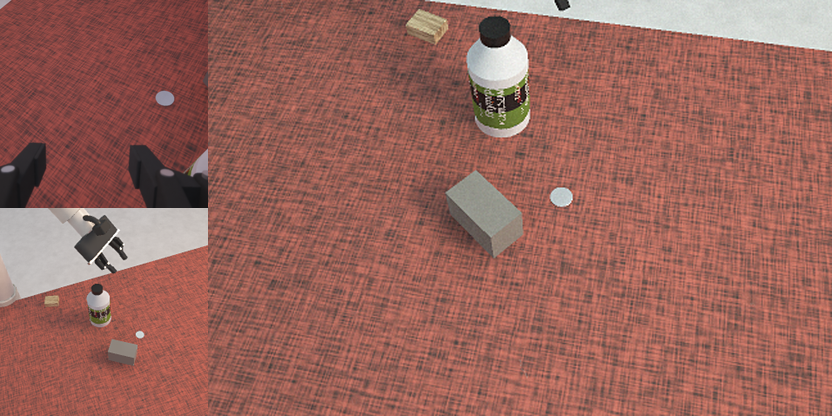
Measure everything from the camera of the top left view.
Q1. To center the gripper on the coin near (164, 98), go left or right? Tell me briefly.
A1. Relative to the end effector, the coin near (164, 98) falls on the right.

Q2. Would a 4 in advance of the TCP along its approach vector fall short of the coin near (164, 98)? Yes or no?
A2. Yes.

